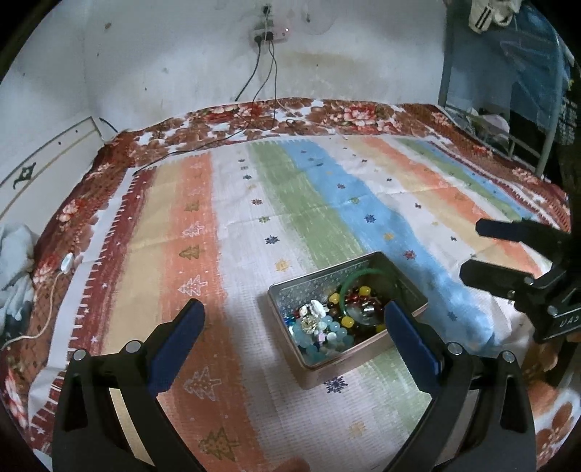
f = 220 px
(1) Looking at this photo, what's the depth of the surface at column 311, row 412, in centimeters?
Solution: ~16.9cm.
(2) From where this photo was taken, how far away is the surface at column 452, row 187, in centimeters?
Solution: ~52.9cm.
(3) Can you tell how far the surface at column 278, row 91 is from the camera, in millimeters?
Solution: ~955mm.
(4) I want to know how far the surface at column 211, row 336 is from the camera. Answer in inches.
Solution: ~8.9in.
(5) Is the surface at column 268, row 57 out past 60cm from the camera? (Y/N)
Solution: Y.
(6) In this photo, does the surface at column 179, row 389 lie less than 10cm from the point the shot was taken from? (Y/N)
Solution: N.
